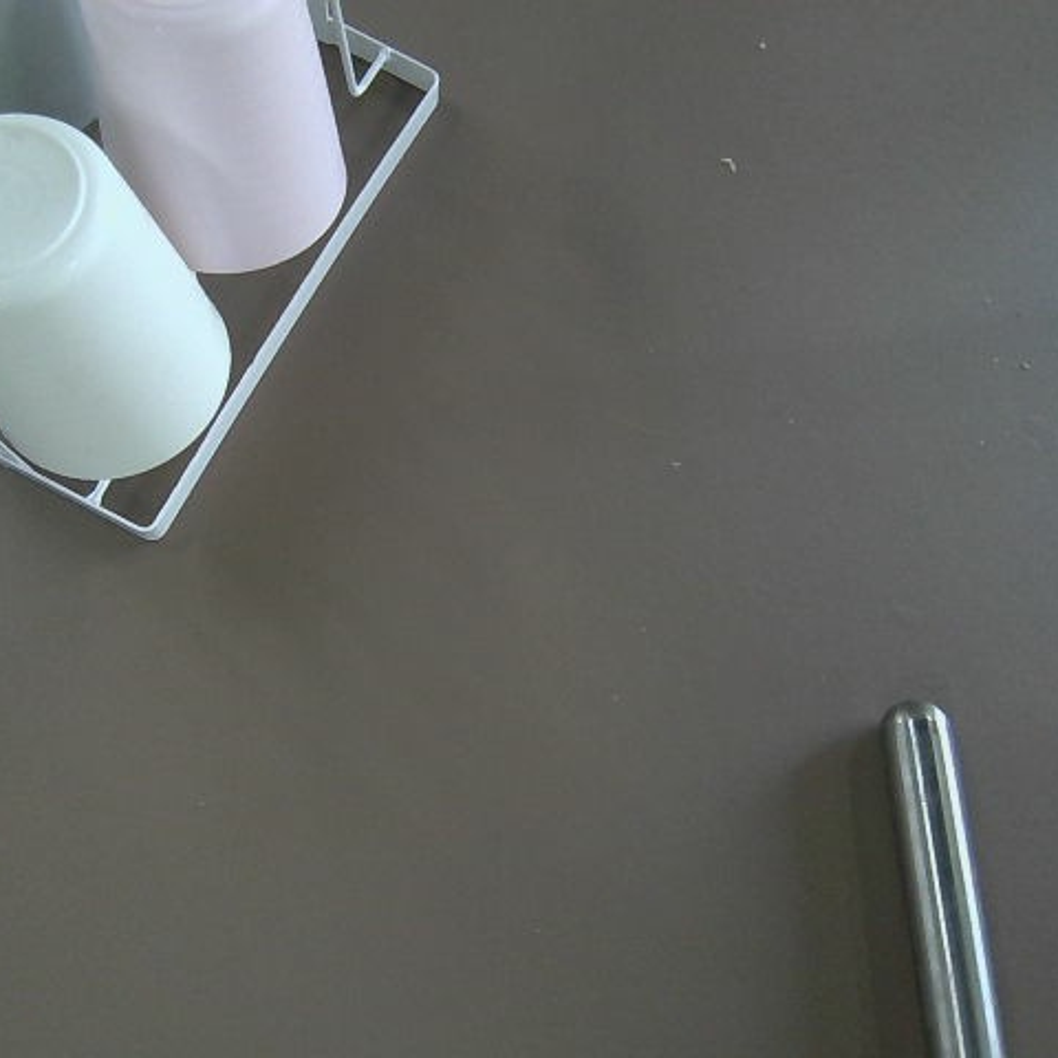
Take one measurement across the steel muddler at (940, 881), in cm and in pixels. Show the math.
True size ≈ 2.4 cm
Endpoints: (906, 887), (978, 876)
Size in the image = √((978 - 906)² + (887 - 876)²) = 73 px
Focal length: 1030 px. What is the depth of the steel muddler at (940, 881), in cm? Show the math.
Distance from the camera = focal length · true size / size in the image = 1030 · 2.4 / 73 = 33.9 cm
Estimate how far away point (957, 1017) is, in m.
0.346
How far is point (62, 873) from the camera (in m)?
0.364
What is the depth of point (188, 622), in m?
0.388
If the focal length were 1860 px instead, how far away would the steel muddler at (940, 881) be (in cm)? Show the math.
Distance from the camera = focal length · true size / size in the image = 1860 · 2.4 / 73 = 61.2 cm
